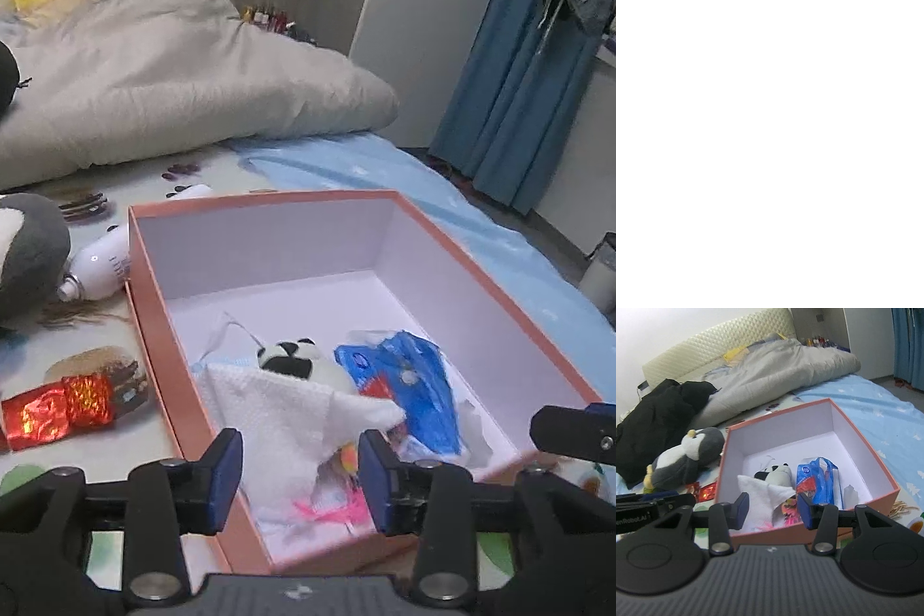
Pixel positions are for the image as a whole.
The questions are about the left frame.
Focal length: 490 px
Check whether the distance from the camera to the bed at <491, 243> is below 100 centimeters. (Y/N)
Y

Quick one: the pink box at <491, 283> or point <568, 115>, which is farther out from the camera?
Point <568, 115>, I'd say.

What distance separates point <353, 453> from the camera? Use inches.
Estimated at 14.1 inches.

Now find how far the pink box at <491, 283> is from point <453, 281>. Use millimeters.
About 55 millimeters.

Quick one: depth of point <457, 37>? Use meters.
I'd say 1.993 meters.

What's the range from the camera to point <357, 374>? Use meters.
It's 0.435 meters away.

